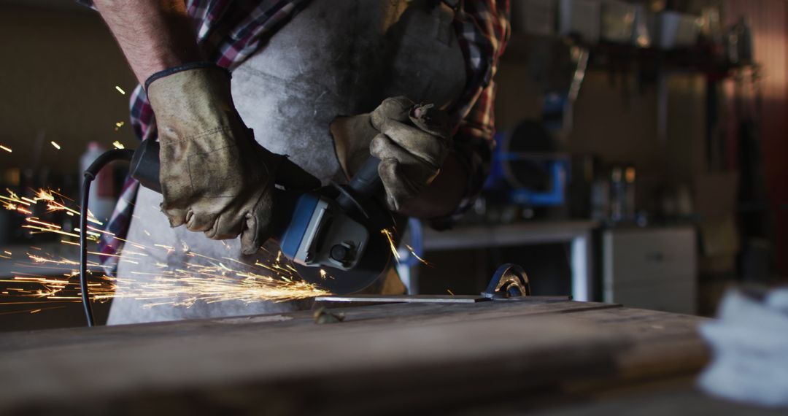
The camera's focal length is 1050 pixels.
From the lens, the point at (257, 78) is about 139.6 cm away.
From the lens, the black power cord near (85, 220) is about 132.9 cm away.
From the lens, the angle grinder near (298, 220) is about 123.9 cm away.
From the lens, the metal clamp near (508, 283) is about 132.1 cm away.
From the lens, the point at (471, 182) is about 160.9 cm away.
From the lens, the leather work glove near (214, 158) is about 119.0 cm away.
